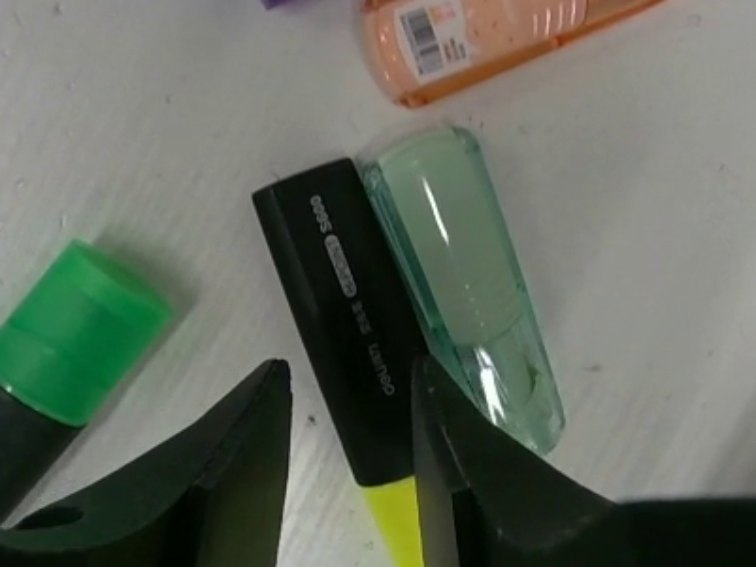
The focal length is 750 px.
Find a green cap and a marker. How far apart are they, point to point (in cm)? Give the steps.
Green cap: pixel (91, 317), depth ~ 15.2 cm
Marker: pixel (44, 373), depth ~ 15.2 cm
Difference across the image ~ 1.5 cm
Depth difference = 15.2 - 15.2 = 0.0 cm
Distance = sqrt(difference across the image**2 + depth difference**2) = sqrt(1.5**2 + 0.0**2) = 1.5 cm
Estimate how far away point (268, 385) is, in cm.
12.6
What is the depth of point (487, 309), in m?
0.17
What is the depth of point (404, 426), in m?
0.17
